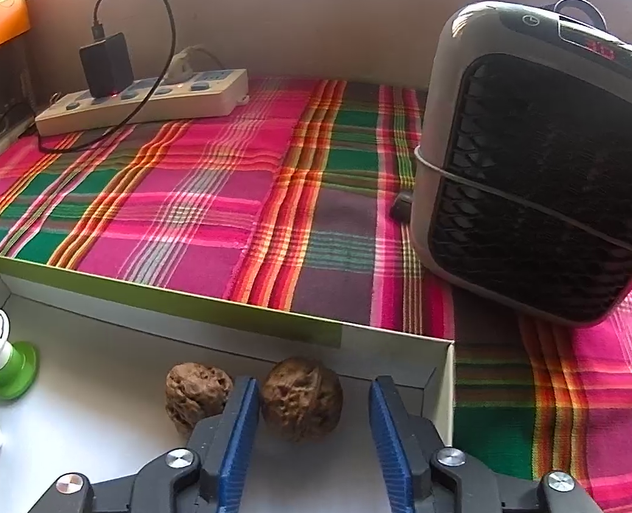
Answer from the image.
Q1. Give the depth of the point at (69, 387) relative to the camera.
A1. ~13.5 centimetres.

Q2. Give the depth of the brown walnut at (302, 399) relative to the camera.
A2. ~11.5 centimetres.

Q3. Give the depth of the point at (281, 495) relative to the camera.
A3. ~11.0 centimetres.

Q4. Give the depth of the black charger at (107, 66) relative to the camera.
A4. ~31.4 centimetres.

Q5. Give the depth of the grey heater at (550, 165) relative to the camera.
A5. ~11.3 centimetres.

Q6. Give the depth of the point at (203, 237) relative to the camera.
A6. ~20.3 centimetres.

